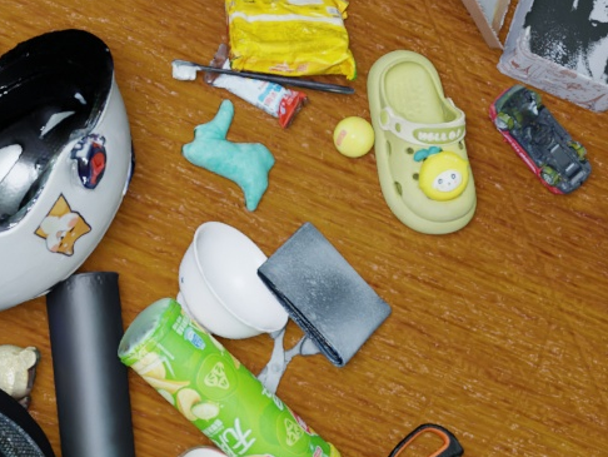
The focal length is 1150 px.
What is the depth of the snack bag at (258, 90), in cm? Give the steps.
Opposite edges: (211, 60), (296, 114)
True size ≈ 10.0 cm
Size in pixels = sqrt((296 - 211)^2 + (114 - 60)^2) = 101 px
Distance from the camera = focal length * true size / size in pixels = 1150 * 10.0 / 101 = 113.9 cm
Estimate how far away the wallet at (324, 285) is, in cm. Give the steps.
Opposite edges: (279, 247), (367, 340)
True size ≈ 12.1 cm
Size in pixels = sqrt((367 - 279)^2 + (340 - 247)^2) = 128 px
Distance from the camera = focal length * true size / size in pixels = 1150 * 12.1 / 128 = 108.7 cm
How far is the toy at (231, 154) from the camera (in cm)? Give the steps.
Opposite edges: (195, 127), (267, 187)
True size ≈ 9.1 cm
Size in pixels = sqrt((267 - 195)^2 + (187 - 127)^2) = 94 px
Distance from the camera = focal length * true size / size in pixels = 1150 * 9.1 / 94 = 111.3 cm
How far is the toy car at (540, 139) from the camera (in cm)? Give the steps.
Opposite edges: (502, 92), (580, 186)
True size ≈ 12.2 cm
Size in pixels = sqrt((580 - 502)^2 + (186 - 92)^2) = 122 px
Distance from the camera = focal length * true size / size in pixels = 1150 * 12.2 / 122 = 115.0 cm
